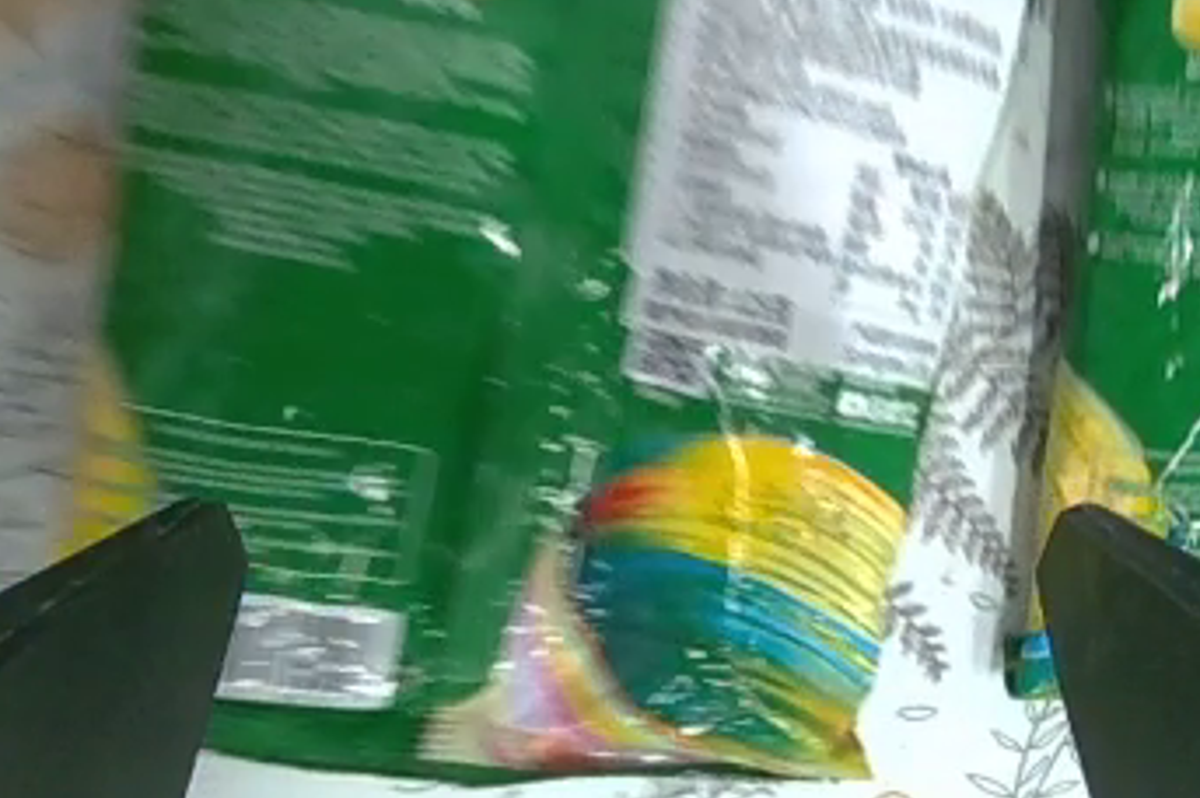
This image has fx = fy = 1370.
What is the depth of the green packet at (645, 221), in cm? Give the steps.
Actual size: about 12.1 cm
Edges: (132, 101), (953, 294)
Size in the image = sqrt((953 - 132)^2 + (294 - 101)^2) = 843 px
Distance from the camera = focal length * actual size / size in the image = 1370 * 12.1 / 843 = 19.7 cm
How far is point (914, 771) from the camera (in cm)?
24.2
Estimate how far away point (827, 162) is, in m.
0.198
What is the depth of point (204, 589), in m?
0.141
